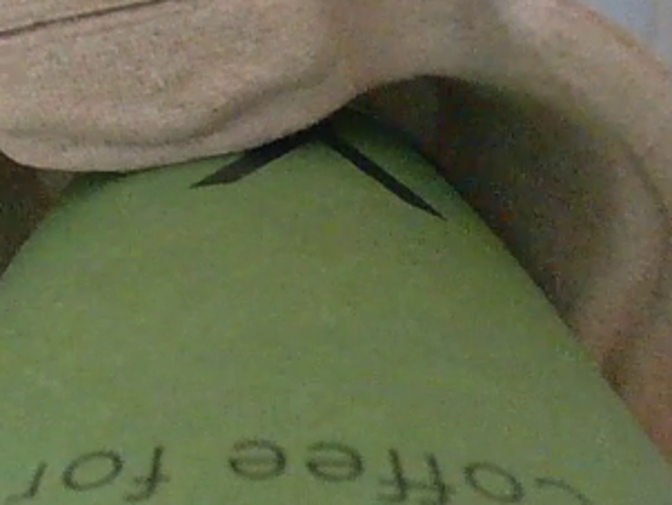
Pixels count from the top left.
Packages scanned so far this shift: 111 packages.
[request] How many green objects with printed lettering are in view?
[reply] There is one green object with printed lettering.
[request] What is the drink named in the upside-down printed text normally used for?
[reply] Drinking to feel more alert
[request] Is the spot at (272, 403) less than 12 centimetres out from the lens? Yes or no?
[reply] yes
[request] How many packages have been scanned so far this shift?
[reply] 111 packages
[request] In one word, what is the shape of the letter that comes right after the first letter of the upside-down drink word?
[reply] Round
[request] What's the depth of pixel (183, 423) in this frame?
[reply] 5.9 centimetres
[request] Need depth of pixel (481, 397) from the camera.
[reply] 6.7 centimetres
